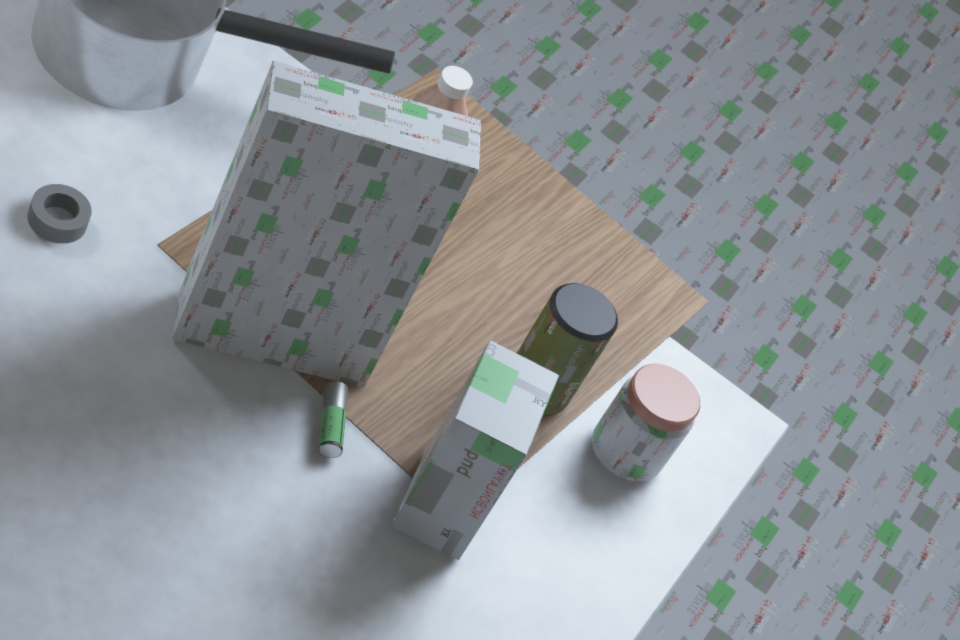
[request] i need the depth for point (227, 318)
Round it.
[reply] Approximately 1.9 m
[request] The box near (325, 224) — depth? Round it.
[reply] Approximately 1.8 m
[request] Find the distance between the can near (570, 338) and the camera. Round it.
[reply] Approximately 1.9 m
